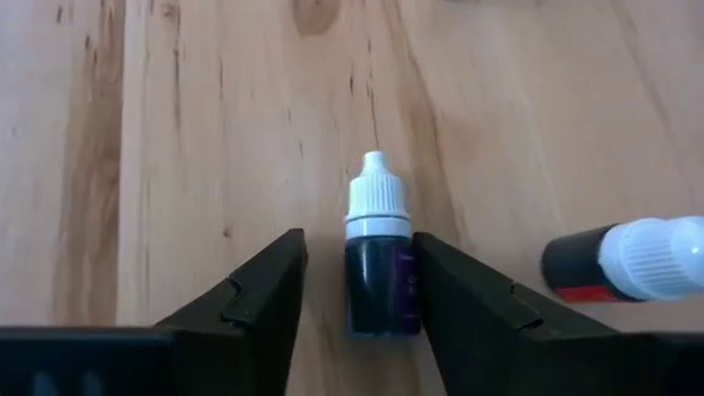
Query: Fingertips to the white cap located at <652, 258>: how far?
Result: 0.064 metres
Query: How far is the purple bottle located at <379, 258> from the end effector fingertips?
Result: 0.026 metres
